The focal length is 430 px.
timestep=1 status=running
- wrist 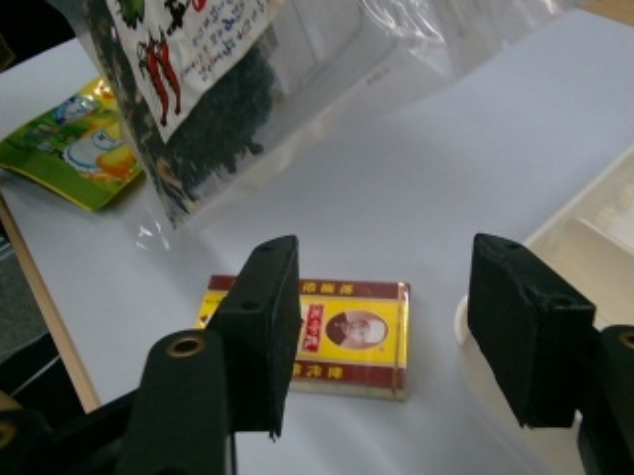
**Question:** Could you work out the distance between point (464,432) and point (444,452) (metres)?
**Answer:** ~0.014 m

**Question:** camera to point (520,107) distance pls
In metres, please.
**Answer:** ~0.330 m

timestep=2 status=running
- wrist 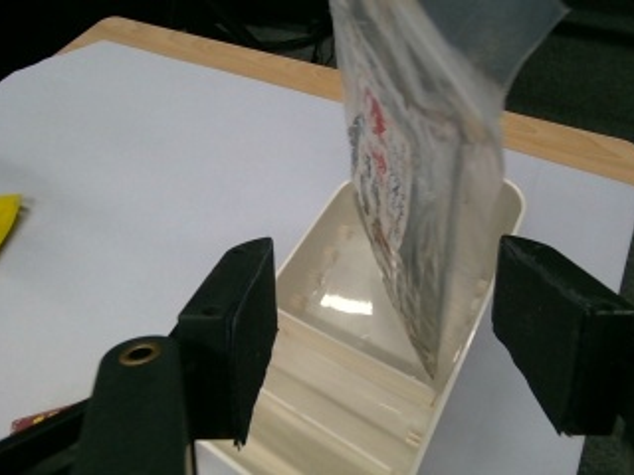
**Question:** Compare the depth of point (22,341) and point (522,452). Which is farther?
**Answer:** point (22,341)

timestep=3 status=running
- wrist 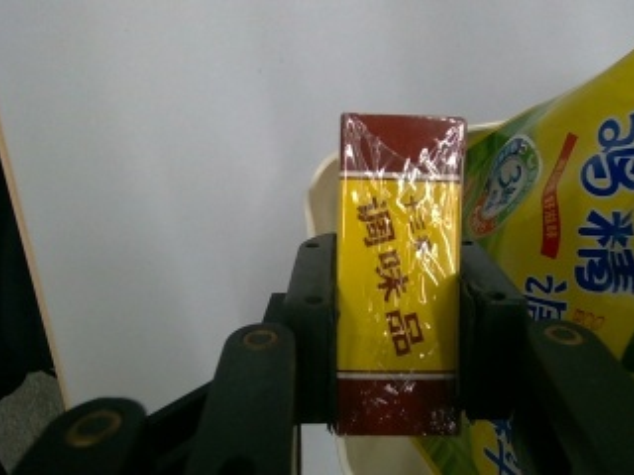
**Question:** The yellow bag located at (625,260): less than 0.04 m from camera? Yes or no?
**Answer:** no

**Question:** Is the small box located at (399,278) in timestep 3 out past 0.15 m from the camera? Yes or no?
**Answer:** no

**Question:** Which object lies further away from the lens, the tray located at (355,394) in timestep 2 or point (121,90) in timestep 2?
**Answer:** point (121,90) in timestep 2

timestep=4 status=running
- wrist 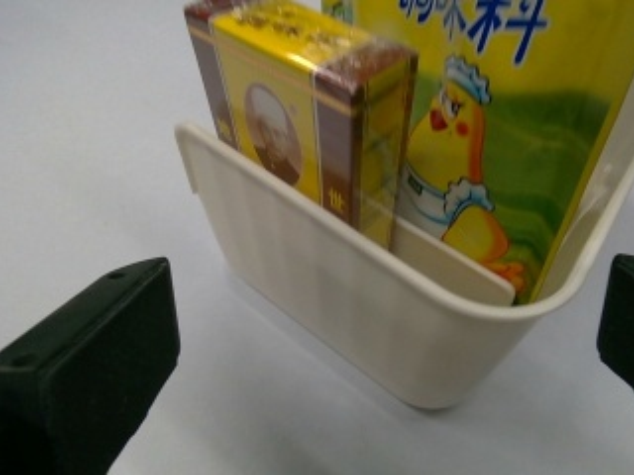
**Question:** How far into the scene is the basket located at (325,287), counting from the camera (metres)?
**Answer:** ~0.139 m

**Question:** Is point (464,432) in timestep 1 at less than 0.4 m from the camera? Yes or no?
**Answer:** yes

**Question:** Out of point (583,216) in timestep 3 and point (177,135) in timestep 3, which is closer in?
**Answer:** point (583,216) in timestep 3

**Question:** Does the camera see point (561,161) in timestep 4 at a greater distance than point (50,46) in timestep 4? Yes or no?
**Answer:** no

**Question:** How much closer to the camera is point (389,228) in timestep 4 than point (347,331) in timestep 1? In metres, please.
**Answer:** 0.088 m

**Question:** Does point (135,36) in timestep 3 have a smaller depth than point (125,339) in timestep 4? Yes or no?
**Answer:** no

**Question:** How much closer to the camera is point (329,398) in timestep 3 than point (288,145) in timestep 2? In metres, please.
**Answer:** 0.391 m

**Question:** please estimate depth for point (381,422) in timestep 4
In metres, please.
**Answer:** ~0.165 m

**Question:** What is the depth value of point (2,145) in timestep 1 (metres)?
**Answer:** ~0.387 m

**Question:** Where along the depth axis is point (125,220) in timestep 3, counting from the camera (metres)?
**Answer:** ~0.246 m

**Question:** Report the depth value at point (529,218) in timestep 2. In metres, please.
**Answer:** ~0.371 m

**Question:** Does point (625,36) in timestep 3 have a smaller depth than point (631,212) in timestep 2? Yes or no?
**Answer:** yes

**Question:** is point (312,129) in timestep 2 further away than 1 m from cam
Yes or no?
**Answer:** no

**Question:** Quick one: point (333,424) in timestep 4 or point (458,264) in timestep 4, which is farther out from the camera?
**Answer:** point (333,424) in timestep 4

